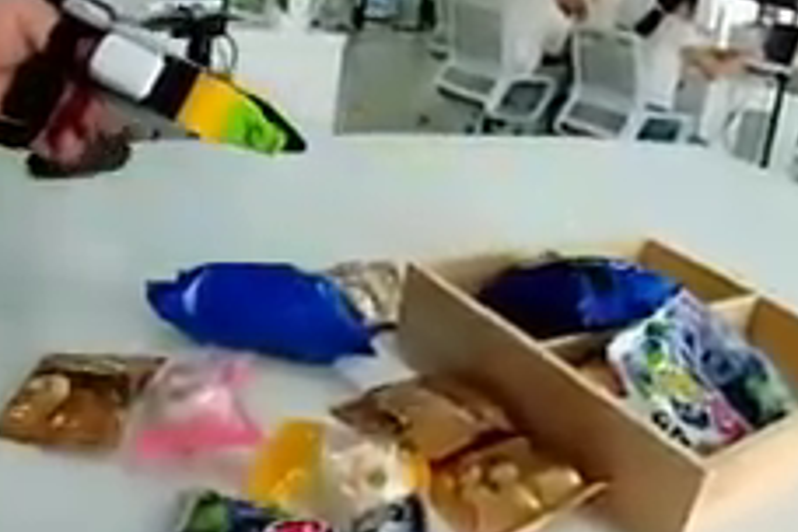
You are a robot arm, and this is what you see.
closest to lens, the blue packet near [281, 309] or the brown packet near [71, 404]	the brown packet
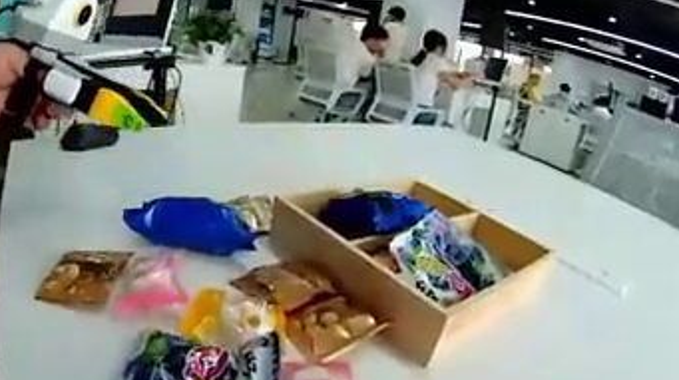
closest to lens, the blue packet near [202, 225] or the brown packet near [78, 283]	the brown packet
